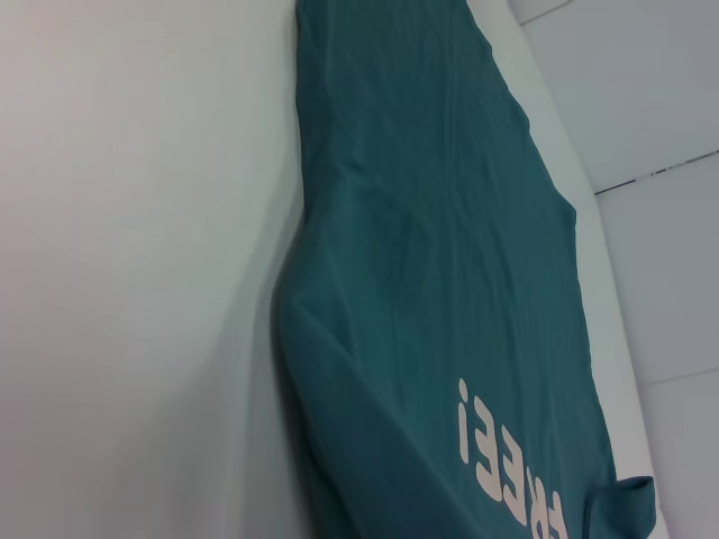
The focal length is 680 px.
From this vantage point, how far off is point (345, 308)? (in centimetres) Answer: The camera is 26.3 cm from point (345, 308).
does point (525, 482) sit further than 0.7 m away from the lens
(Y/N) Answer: N
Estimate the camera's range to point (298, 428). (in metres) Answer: Depth: 0.238 m.
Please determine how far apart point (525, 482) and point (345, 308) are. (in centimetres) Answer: About 22.9 cm, straight-line.
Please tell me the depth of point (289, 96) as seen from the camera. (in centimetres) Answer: 30.5 cm.
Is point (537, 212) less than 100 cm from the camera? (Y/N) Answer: Y
